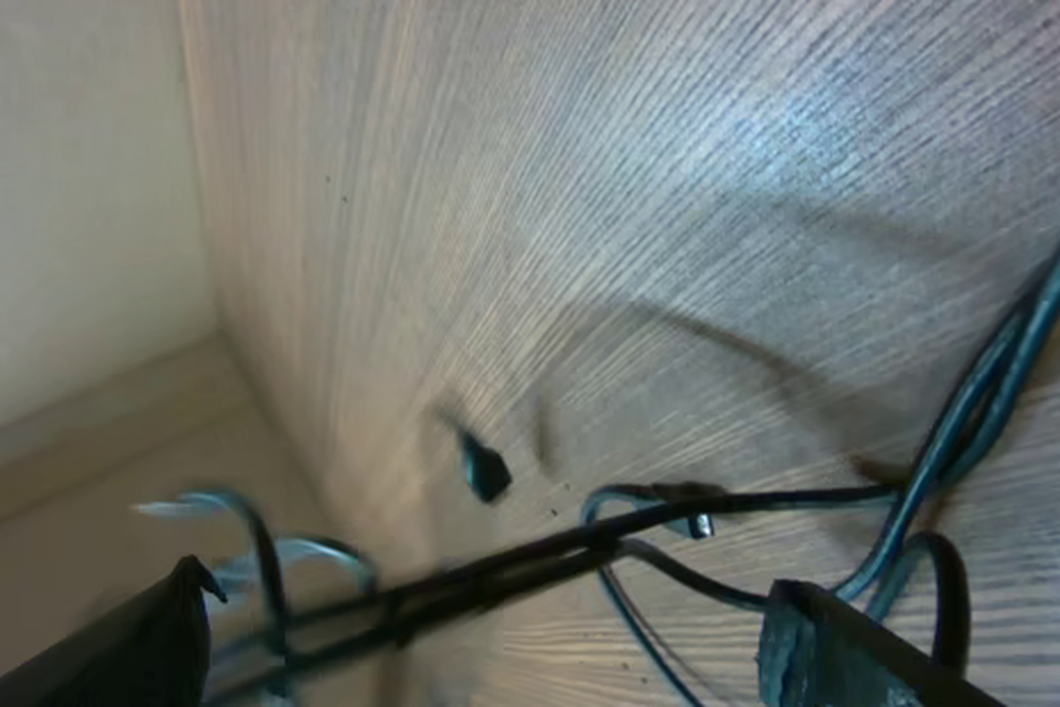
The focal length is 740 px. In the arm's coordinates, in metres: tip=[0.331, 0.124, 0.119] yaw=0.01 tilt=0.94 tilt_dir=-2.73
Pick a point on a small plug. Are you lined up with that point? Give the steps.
Small plug: at (486, 473)
Going straight down, the gripper lands at: (989, 252)
Gap right in the image ≈ -0.179 m
Gap up in the image ≈ -0.263 m
Image right, in the arm's axes = (cos(yaw), sin(yaw)) = (cos(0.01), sin(0.01)) = (1.000, 0.010)
Image up, in the arm's axes = (-sin(yaw), cos(yaw)) = (-0.010, 1.000)
Move = gap right × image right + gap up × image up = -0.179 × (1.000, 0.010) + (-0.263) × (-0.010, 1.000) = (-0.176, -0.265) m
Goal = tip + move = (0.331, 0.124) + (-0.176, -0.265) = (0.155, -0.141) m
Distance to move = √((-0.176)² + (-0.265)²) = 0.318 m
Lined up (within 0.02 m)? 0.318 ≥ 0.02, so no
